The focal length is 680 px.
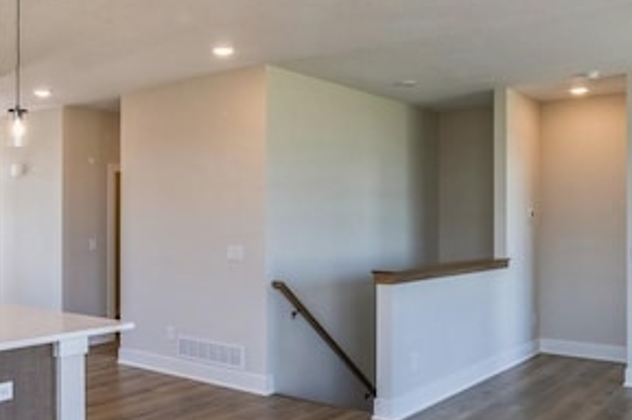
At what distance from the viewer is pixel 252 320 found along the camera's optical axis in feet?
18.9

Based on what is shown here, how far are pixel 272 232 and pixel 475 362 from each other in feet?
7.30

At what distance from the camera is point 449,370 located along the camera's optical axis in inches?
233

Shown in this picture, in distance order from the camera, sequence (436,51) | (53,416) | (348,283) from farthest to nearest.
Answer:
(348,283) → (436,51) → (53,416)

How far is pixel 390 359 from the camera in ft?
16.7

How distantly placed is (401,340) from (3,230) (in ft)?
17.3

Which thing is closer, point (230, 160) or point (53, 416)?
point (53, 416)

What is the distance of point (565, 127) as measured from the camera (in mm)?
8041

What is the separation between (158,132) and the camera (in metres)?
6.42

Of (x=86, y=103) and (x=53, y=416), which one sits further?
(x=86, y=103)

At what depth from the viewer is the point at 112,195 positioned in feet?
26.4

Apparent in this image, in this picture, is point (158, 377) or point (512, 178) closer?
point (158, 377)

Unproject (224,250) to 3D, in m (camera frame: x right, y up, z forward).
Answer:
(-0.82, -0.36, 5.95)

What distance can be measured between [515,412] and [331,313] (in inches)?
70.6

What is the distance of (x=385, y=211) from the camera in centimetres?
755

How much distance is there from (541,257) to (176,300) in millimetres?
4225

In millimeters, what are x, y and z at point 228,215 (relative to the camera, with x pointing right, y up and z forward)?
(-781, -52, 5933)

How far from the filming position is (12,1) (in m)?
3.84

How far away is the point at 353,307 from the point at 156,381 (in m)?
2.04

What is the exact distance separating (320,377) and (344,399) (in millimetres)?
445

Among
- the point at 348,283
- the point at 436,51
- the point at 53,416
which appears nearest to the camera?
the point at 53,416

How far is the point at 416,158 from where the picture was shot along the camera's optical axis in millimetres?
8240

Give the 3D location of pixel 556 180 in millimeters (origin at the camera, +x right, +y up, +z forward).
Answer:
(2579, 304, 8072)
